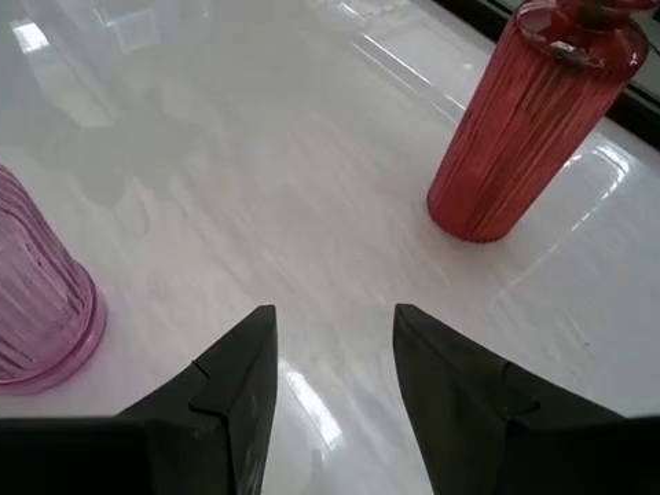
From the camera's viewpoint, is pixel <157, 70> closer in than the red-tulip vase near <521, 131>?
nope
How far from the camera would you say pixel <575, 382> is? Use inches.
around 8.7 inches
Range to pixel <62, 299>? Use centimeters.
around 16.9 centimeters
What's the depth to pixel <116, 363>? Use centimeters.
around 19.9 centimeters
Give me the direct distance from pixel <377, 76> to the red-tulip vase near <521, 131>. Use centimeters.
around 17.1 centimeters
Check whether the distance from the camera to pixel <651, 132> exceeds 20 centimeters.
yep
